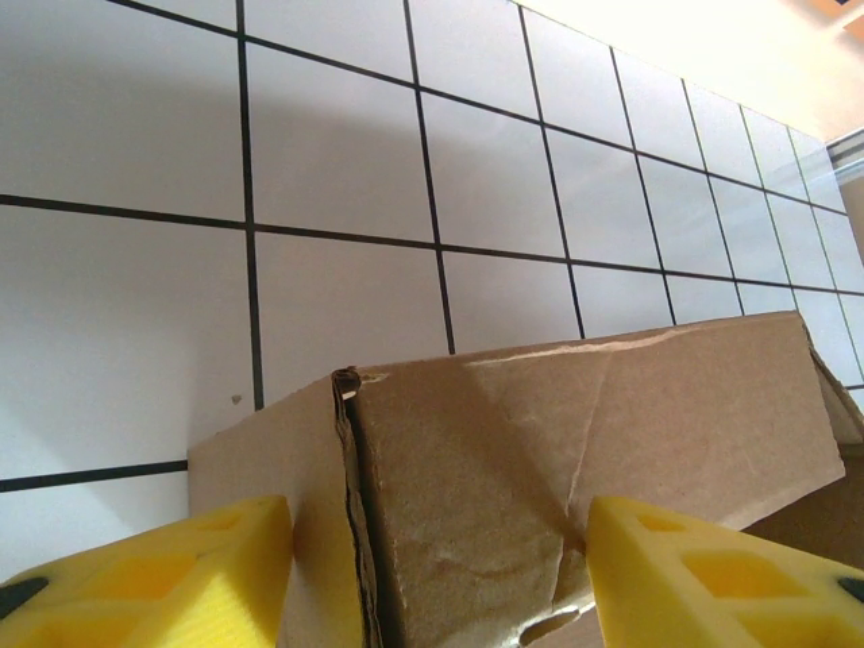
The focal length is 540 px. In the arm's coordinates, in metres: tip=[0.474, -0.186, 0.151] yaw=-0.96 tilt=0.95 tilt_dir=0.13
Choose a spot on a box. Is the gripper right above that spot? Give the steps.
Box: at (439, 479)
Spot straight below the gripper: (437, 521)
Error right in the picture ≈ -0.008 m
Error up in the picture ≈ 0.006 m
Picture right, in the arm's axes = (cos(yaw), sin(yaw)) = (cos(-0.96), sin(-0.96)) = (0.574, -0.819)
Picture up, in the arm's axes = (-sin(yaw), cos(yaw)) = (0.819, 0.574)
Move = error right × picture right + error up × picture up = -0.008 × (0.574, -0.819) + 0.006 × (0.819, 0.574) = (0.000, 0.010) m
Target = tip + move = (0.474, -0.186) + (0.000, 0.010) = (0.474, -0.176) m
Length of the move = √(0.000² + 0.010²) = 0.010 m
Lined up (within 0.02 m)? 0.010 < 0.02, so yes
